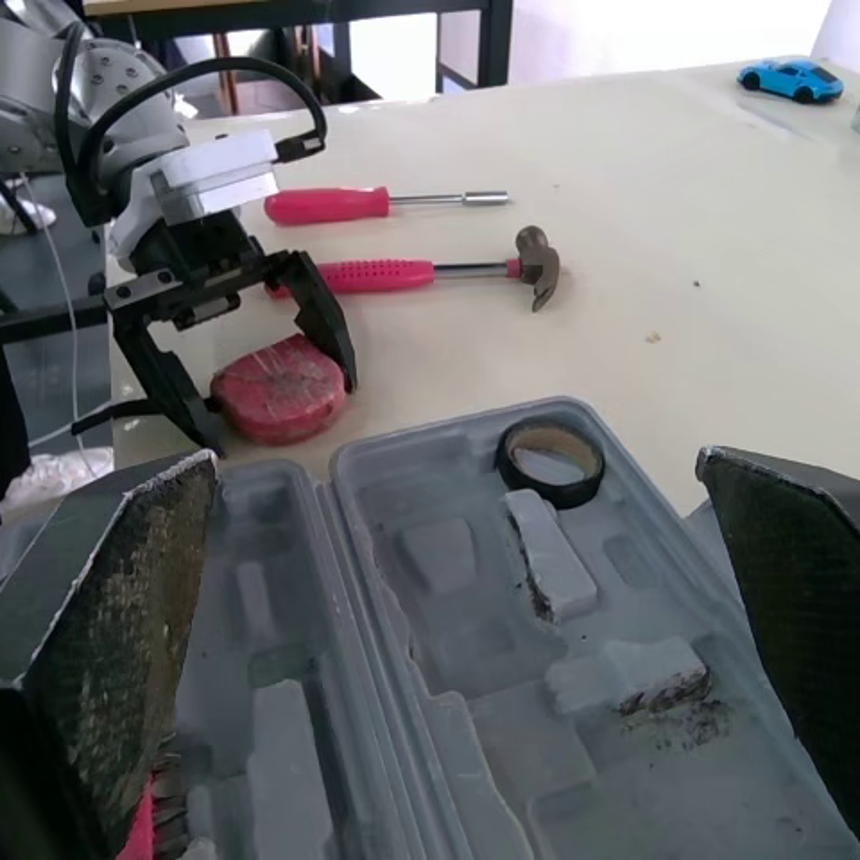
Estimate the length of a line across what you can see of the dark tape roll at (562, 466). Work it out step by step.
Actual size ≈ 4.4 cm
Edge pixels: (500, 439), (599, 482)
Apparent size = √((599 - 500)² + (482 - 439)²) = 108 px
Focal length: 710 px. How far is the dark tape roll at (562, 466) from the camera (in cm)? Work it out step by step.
Distance from the camera = focal length · actual size / apparent size = 710 · 4.4 / 108 = 28.9 cm
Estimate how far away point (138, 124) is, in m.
0.308
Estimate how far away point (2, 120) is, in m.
0.303
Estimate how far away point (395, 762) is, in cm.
19.6
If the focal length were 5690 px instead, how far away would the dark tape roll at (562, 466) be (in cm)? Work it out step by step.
Distance from the camera = focal length · actual size / apparent size = 5690 · 4.4 / 108 = 231.8 cm
